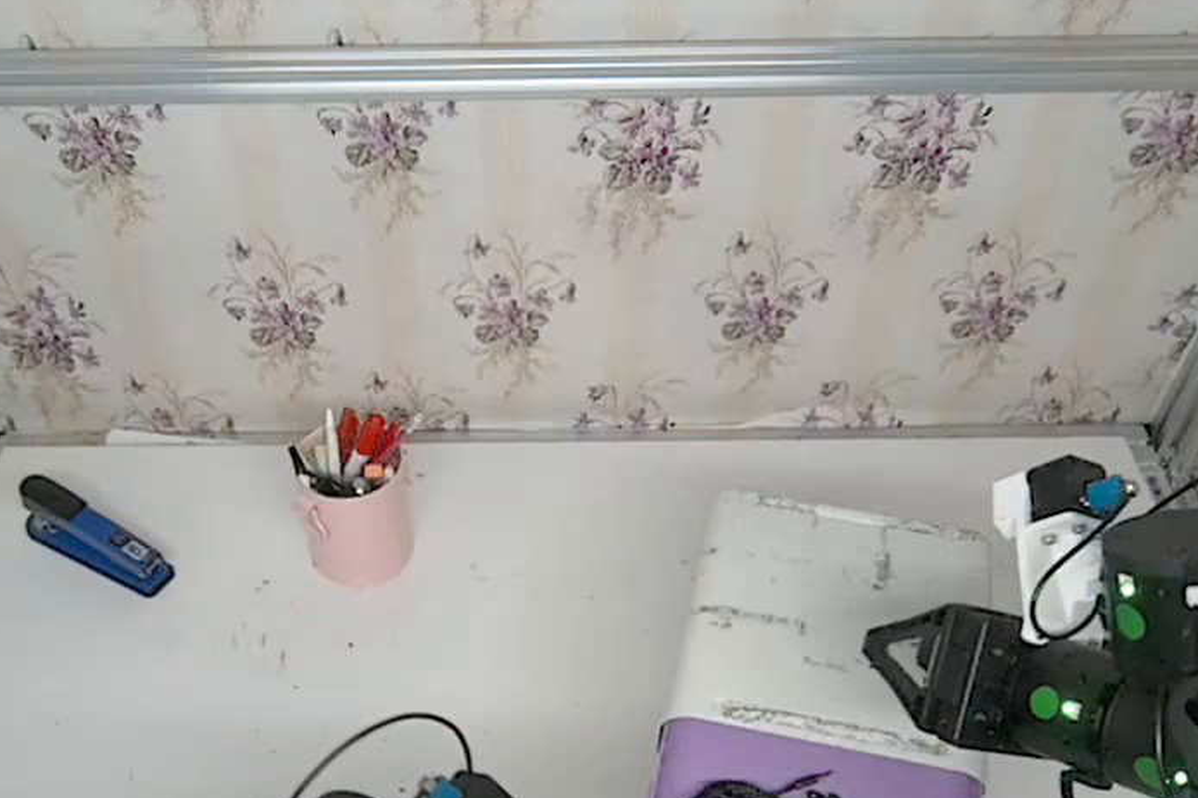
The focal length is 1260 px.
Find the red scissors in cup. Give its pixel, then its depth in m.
(372, 437), 1.062 m
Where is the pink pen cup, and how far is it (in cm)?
(354, 543), 112.3 cm
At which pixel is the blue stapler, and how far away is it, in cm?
(61, 522), 111.8 cm
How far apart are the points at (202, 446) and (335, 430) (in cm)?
23.8
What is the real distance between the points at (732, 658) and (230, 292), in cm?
60.9
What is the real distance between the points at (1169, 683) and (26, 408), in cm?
106.9
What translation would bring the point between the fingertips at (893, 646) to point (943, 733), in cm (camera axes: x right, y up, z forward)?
-0.6, -3.3, -10.4
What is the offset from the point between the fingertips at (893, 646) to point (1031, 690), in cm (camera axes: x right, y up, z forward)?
3.2, -1.2, -11.2
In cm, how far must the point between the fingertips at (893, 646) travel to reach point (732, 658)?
12.5
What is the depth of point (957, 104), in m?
1.023
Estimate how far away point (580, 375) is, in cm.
122.4
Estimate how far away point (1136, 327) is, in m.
1.190
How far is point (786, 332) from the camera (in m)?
1.193
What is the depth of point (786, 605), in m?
0.818
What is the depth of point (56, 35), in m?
0.962
